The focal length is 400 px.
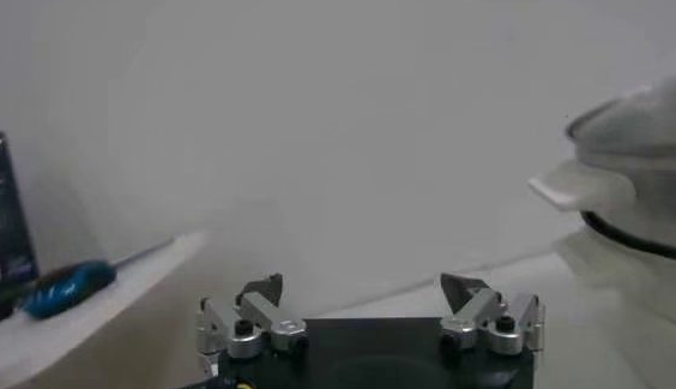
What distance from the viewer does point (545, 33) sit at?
55.4cm

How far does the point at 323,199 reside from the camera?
661mm

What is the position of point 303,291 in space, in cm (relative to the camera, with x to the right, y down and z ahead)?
(-6.0, 17.0, 69.9)

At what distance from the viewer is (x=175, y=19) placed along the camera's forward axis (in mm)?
648

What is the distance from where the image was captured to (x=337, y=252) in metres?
0.675

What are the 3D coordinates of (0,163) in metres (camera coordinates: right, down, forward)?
(-0.558, -0.050, 0.647)

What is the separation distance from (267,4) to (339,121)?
21.5cm

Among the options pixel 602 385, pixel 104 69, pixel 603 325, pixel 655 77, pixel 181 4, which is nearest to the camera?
pixel 602 385

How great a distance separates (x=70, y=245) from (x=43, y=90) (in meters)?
0.293

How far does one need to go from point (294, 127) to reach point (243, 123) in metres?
0.087

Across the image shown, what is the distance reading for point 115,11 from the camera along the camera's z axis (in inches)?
26.15

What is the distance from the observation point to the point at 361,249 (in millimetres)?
667

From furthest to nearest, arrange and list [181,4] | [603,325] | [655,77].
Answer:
[181,4]
[655,77]
[603,325]

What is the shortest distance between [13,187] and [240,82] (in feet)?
1.344

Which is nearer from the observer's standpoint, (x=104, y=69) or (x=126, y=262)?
(x=126, y=262)

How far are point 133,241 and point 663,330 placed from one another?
76.7cm

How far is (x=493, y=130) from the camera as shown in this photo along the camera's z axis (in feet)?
1.946

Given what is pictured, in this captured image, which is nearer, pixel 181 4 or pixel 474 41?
pixel 474 41

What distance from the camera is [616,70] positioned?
547 millimetres

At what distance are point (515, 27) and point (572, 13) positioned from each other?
0.075 meters

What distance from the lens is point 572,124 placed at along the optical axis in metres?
0.350

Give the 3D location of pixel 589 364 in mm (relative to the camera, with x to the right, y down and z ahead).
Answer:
(235, 158, 367)
